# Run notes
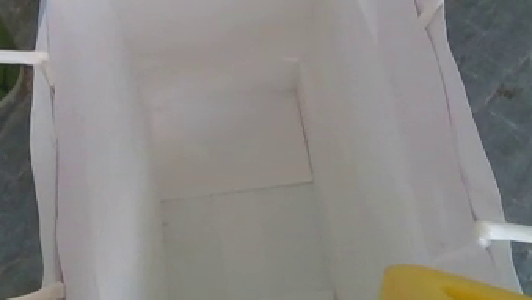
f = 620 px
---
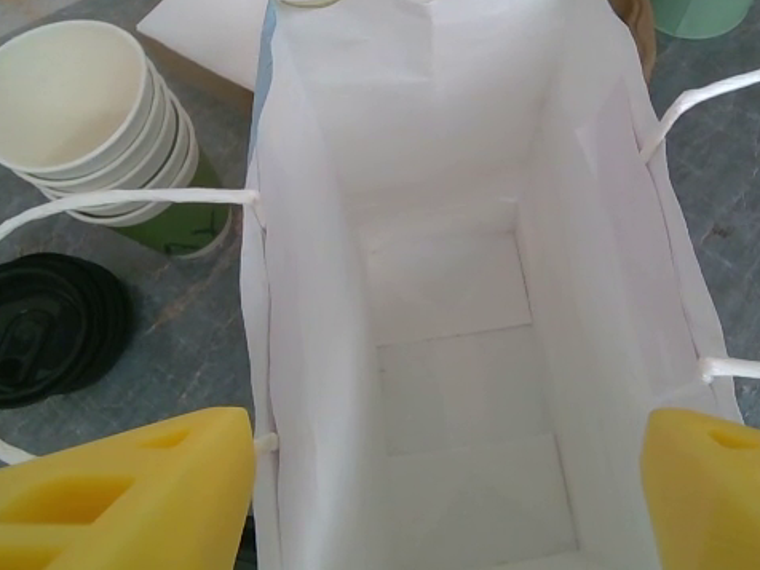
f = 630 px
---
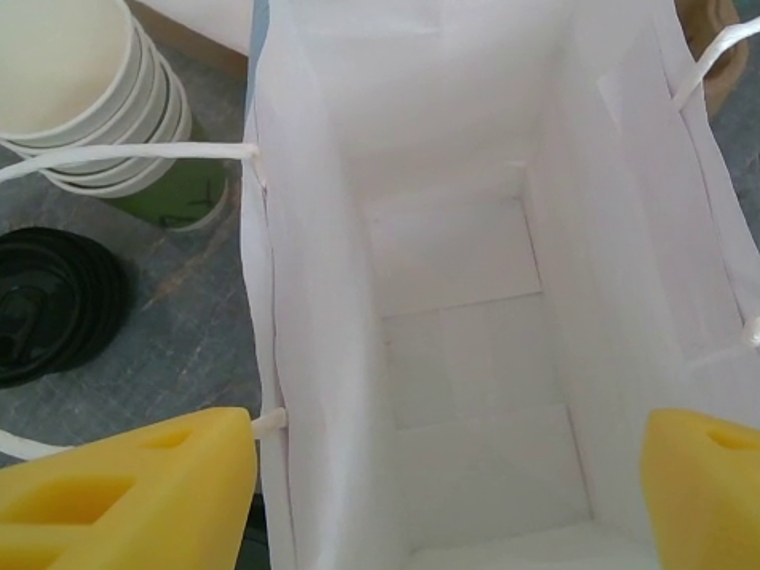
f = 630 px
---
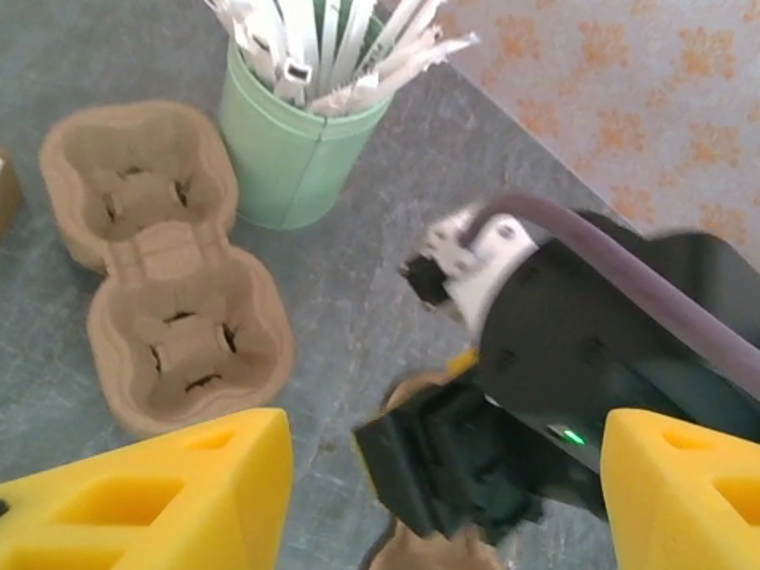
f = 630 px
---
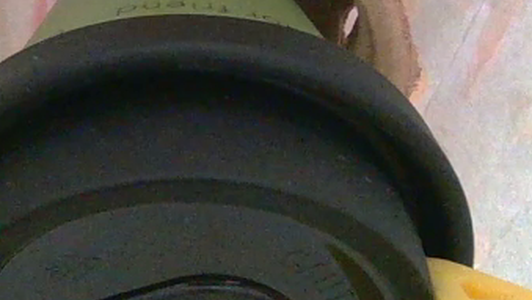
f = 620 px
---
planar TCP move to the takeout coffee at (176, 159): left: 0.1 centimeters, up: 3.3 centimeters
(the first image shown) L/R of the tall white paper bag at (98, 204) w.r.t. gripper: left
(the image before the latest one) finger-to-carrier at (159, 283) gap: 32.4 centimeters
